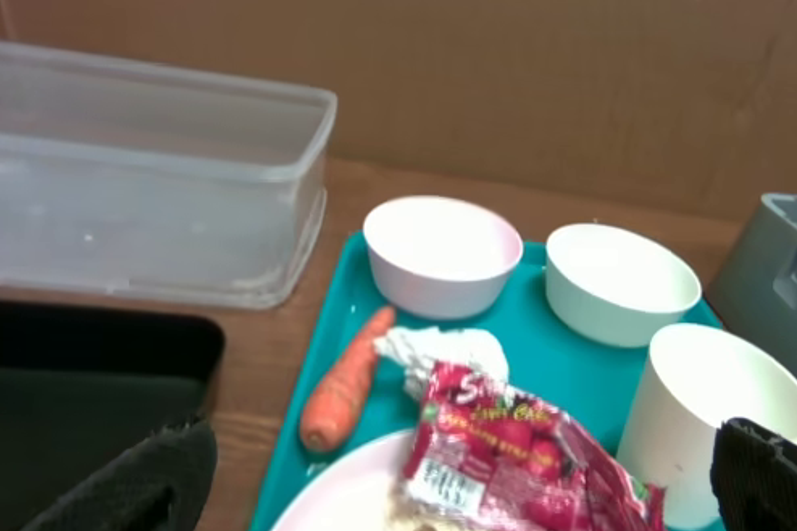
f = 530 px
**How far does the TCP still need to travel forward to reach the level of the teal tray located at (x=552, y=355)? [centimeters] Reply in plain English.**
For the fingertips to be even with the teal tray located at (x=552, y=355), the arm must advance 23.0 centimeters.

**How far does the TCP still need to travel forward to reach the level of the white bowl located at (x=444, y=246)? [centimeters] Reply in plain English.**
For the fingertips to be even with the white bowl located at (x=444, y=246), the arm must advance 32.1 centimeters.

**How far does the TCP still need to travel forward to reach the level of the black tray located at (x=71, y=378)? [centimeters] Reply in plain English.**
For the fingertips to be even with the black tray located at (x=71, y=378), the arm must advance 15.2 centimeters.

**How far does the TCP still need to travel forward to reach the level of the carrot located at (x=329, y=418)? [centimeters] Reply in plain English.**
For the fingertips to be even with the carrot located at (x=329, y=418), the arm must advance 12.4 centimeters.

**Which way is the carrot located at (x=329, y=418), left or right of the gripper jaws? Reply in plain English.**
To center on the carrot located at (x=329, y=418), the arm must translate left.

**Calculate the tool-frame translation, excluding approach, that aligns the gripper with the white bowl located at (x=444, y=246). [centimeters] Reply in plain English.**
The alignment correction needed for the white bowl located at (x=444, y=246) in gripper coordinates is 1.8 centimeters left and 11.3 centimeters down.

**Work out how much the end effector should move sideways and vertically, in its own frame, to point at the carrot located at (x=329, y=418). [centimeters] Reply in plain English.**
The alignment correction needed for the carrot located at (x=329, y=418) in the gripper's frame is 6.6 centimeters left and 11.4 centimeters down.

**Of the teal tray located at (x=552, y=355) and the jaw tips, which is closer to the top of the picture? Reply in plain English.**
The teal tray located at (x=552, y=355) is nearer the top of the picture than the jaw tips.

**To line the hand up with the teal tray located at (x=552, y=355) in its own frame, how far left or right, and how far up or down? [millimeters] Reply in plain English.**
In the gripper's own frame, pointing the fingers straight at the teal tray located at (x=552, y=355) calls for a shift of 61 millimeters right and 156 millimeters down.

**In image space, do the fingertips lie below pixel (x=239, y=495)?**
No.

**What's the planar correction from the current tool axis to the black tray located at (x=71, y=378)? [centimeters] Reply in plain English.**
To center the black tray located at (x=71, y=378) on the tool axis, the gripper moves 21.5 centimeters left and 11.4 centimeters down.

